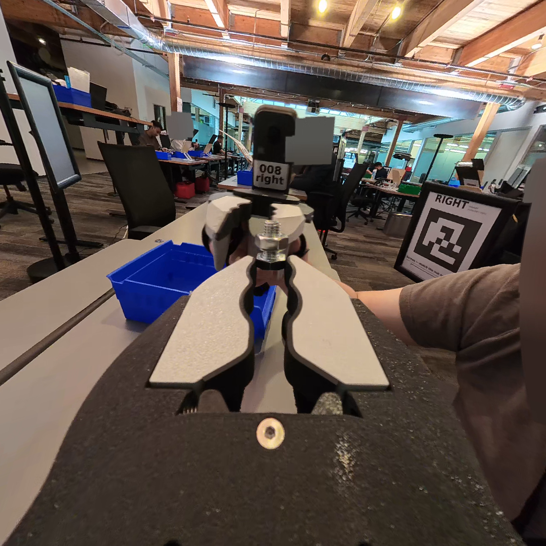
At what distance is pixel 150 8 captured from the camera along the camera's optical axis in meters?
4.135

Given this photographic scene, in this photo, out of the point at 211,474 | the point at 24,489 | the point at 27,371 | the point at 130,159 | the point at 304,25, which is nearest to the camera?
the point at 211,474

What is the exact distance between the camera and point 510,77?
4.320 m

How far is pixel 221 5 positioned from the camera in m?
3.979

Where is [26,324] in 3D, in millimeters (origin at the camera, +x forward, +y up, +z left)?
(413, -94, 445)

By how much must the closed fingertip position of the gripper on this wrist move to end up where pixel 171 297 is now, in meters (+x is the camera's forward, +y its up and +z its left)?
(0.258, -0.050, 0.178)

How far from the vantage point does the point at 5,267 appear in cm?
176.9

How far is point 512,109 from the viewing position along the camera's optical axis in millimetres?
4957

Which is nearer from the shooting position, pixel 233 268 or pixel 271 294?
pixel 233 268

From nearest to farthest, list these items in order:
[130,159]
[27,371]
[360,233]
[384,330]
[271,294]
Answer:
[384,330] < [27,371] < [271,294] < [130,159] < [360,233]

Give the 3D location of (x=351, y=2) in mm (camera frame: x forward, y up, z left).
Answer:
(3777, 4461, -1301)

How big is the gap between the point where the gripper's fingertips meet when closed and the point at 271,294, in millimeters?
379

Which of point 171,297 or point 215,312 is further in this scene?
point 171,297

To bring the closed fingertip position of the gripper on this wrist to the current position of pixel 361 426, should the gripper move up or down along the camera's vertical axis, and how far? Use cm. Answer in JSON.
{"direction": "down", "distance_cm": 4.2}

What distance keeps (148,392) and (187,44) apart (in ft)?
21.701

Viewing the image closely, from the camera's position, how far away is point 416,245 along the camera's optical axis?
30.48 inches

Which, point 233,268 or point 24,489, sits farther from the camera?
point 24,489

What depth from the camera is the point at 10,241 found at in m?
2.126

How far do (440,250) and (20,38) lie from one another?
868.4 cm

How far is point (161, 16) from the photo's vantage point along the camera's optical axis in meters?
4.416

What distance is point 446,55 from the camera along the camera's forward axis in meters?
4.578

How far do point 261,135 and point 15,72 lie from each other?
80.4 cm

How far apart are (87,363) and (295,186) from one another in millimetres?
2092

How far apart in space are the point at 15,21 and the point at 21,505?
8700 mm

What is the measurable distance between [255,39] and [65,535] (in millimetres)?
6501

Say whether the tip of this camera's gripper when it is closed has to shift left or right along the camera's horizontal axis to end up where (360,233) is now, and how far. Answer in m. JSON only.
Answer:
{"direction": "right", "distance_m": 1.528}

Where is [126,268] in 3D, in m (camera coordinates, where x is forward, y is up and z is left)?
(0.446, 0.009, 0.286)
